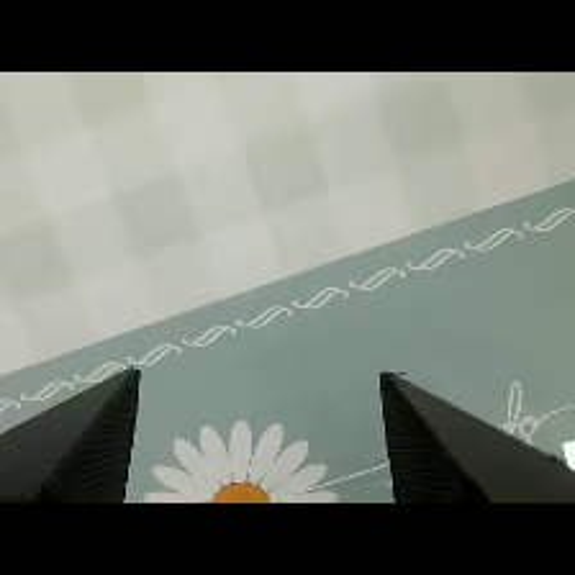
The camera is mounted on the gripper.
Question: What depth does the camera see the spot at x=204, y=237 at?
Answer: 353 mm

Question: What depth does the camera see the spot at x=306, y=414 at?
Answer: 373 mm

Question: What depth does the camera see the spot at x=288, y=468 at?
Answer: 379 mm

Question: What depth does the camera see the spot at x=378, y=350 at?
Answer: 365 mm

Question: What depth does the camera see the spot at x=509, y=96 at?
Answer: 338 mm

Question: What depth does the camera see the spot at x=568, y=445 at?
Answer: 374 mm

